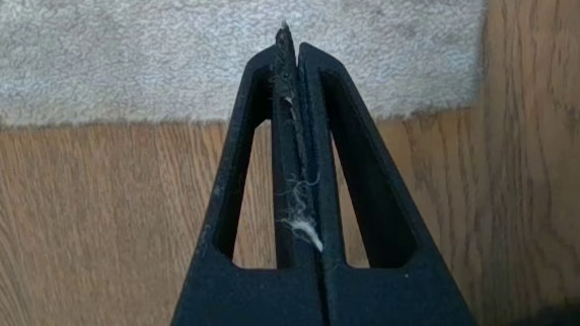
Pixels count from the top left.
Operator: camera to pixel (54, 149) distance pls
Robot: 489 millimetres
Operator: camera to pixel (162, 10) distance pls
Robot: 430 millimetres
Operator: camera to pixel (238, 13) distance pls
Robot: 429 millimetres
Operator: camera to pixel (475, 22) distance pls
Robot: 443 millimetres
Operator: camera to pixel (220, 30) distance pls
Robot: 435 millimetres
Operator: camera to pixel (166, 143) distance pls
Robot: 490 millimetres
